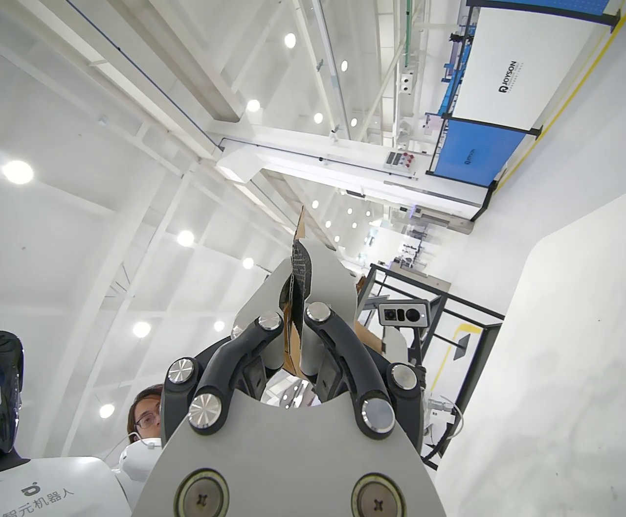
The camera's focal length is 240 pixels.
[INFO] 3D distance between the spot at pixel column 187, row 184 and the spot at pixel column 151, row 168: 0.5 meters.
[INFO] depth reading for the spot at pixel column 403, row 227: 5.1 meters.
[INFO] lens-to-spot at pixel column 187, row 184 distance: 3.2 meters.
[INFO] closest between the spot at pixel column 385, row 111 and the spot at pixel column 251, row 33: The spot at pixel column 251, row 33.
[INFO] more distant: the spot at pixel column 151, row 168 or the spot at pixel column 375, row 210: The spot at pixel column 375, row 210.
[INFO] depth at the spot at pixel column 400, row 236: 5.2 meters.
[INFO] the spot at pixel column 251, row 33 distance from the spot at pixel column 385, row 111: 3.5 meters.
